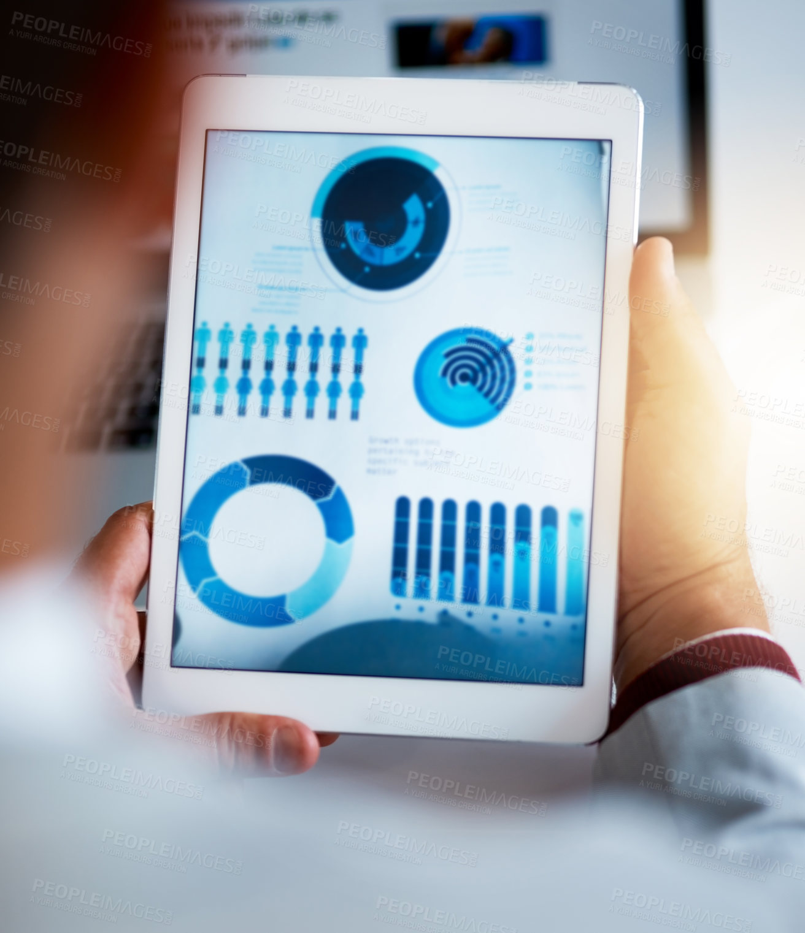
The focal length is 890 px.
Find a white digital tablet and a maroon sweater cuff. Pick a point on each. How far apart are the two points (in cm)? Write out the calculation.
White digital tablet: at (396, 407), depth ≈ 32.6 cm
Maroon sweater cuff: at (697, 669), depth ≈ 31.7 cm
Offset across the image ≈ 14.2 cm
Depth offset = 32.6 - 31.7 = 0.9 cm
Distance = √(offset across the image² + depth offset²) = √(14.2² + 0.9²) = 14.2 cm
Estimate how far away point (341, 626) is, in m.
0.324
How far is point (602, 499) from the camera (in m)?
0.321
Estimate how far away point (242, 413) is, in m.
0.329
